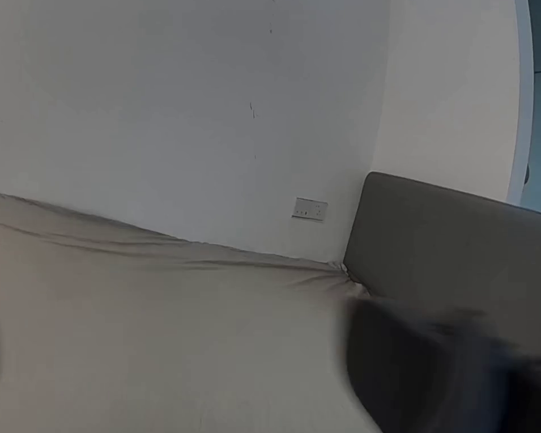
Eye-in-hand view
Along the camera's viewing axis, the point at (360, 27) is 58.4 in out.
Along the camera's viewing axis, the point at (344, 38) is 57.9 in out.
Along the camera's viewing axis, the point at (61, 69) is 43.6 in out.
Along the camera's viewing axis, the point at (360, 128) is 63.3 in out.
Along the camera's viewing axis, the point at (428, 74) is 50.3 in out.
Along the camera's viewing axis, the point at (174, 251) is 50.6 in out.
